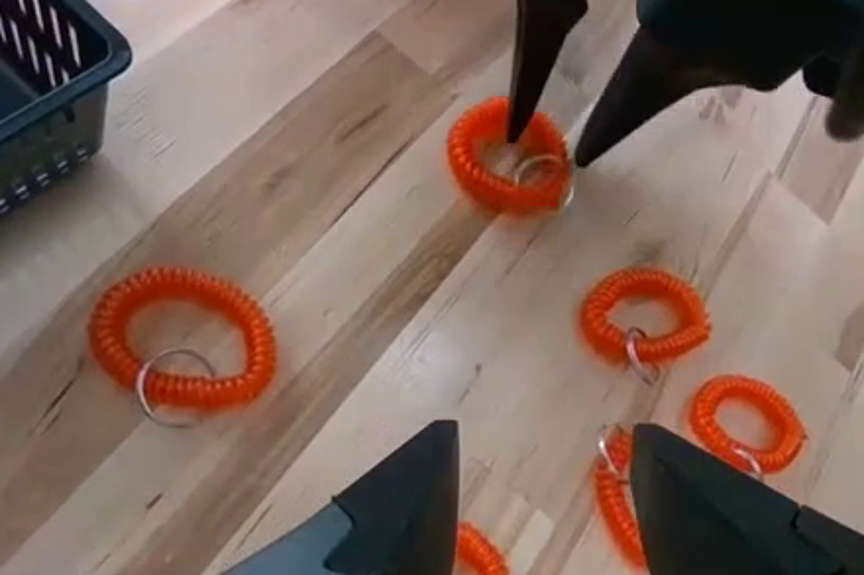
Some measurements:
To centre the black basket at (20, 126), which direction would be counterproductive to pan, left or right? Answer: right
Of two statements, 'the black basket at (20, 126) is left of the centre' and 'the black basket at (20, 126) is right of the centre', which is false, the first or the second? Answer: the second
